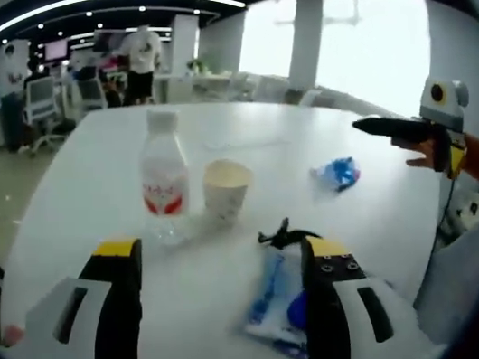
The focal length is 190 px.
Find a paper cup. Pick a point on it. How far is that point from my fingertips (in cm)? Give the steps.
Where the fingertips would meet: pixel (216, 234), depth: about 12.4 cm
Paper cup: pixel (227, 178), depth: about 27.0 cm
Forward = object depth - fingertip depth = 27.0 - 12.4 = 14.6 cm
Right of the fingertips: about 1.3 cm
Down from the fingertips: about -2.5 cm
Total distance = sqrt(forward^2 + right^2 + down^2) = sqrt(14.6^2 + 1.3^2 + (-2.5)^2) = 14.9 cm
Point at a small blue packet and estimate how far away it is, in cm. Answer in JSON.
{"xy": [340, 174], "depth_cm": 41.9}
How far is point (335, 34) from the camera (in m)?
2.013
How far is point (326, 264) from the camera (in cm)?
7.1
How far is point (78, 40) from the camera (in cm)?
365.2
